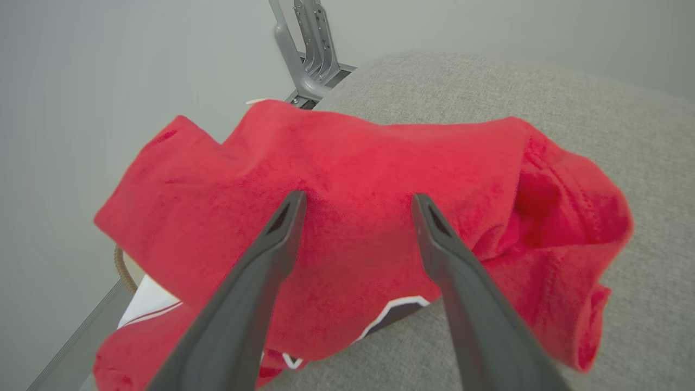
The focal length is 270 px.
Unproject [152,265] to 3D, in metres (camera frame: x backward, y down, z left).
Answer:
(-0.113, 0.035, 0.083)

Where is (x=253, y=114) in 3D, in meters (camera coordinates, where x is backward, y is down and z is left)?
(-0.142, -0.038, 0.049)

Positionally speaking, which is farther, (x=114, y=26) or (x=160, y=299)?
(x=114, y=26)

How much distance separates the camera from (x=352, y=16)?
614 mm

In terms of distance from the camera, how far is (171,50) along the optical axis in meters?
0.435

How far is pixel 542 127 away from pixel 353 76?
0.627 ft

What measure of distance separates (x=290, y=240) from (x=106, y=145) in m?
0.483

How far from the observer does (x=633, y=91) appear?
18.8 centimetres

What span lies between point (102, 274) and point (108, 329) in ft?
0.422

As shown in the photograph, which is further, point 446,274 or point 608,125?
point 608,125

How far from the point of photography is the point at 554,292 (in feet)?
0.301

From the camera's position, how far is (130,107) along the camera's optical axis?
1.356ft

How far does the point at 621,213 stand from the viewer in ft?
0.301

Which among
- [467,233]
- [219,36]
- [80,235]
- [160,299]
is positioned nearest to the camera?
[467,233]

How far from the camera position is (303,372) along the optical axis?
0.133m

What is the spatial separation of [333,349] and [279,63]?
0.652 m

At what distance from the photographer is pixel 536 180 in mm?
119

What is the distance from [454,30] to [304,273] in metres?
0.573

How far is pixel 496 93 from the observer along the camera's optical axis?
0.694 ft

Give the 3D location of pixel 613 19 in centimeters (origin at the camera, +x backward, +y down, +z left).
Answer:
(-36.5, -24.2, -39.2)

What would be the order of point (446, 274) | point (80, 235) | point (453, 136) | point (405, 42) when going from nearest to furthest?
1. point (446, 274)
2. point (453, 136)
3. point (80, 235)
4. point (405, 42)

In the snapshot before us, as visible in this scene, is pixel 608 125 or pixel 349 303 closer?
pixel 349 303

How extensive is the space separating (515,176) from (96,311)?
0.686 m
